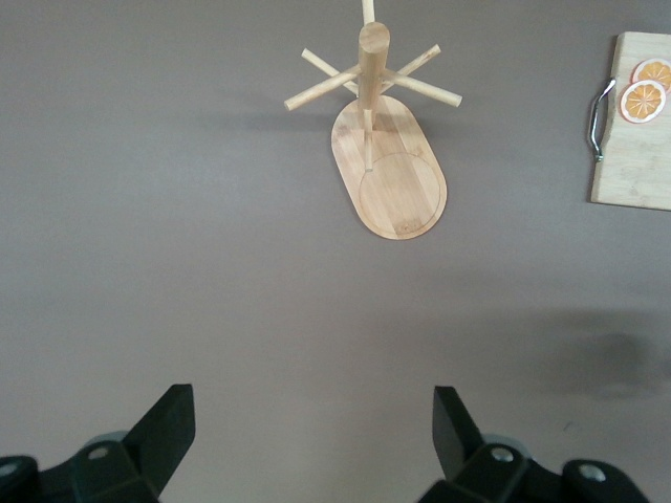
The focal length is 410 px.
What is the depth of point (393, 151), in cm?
59.5
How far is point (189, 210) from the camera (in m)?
0.624
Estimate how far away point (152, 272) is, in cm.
63.5
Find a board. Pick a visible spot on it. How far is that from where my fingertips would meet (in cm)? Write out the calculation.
Where the fingertips would meet: pixel (313, 409), depth ≈ 16.4 cm
Board: pixel (399, 198), depth ≈ 60.1 cm
Ahead = object depth - fingertip depth = 60.1 - 16.4 = 43.7 cm
Right of the fingertips ≈ 10.1 cm
Down from the fingertips ≈ -14.7 cm
Total distance = √(ahead² + right² + down²) = √(43.7² + 10.1² + (-14.7)²) = 47.2 cm
